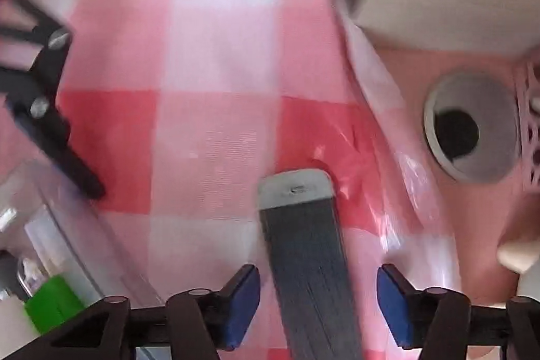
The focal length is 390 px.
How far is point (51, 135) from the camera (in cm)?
12.8
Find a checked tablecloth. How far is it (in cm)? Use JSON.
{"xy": [198, 41], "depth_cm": 16.0}
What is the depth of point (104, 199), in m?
0.157
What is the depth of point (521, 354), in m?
0.061
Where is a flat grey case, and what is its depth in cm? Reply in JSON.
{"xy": [310, 270], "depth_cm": 16.1}
